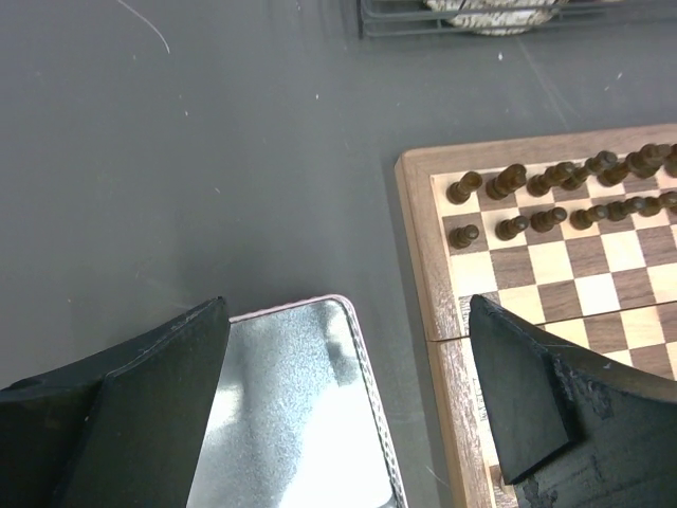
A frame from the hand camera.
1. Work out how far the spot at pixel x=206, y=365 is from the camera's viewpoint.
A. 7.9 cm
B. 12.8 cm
B
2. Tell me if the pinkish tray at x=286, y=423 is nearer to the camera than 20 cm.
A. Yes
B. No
B
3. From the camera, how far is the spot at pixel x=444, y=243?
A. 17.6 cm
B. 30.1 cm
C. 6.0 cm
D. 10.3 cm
B
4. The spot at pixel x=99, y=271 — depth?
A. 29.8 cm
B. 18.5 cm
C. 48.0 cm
A
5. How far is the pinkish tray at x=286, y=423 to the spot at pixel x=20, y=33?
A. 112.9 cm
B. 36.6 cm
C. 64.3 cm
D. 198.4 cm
B
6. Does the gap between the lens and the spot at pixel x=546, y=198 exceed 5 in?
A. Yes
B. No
A
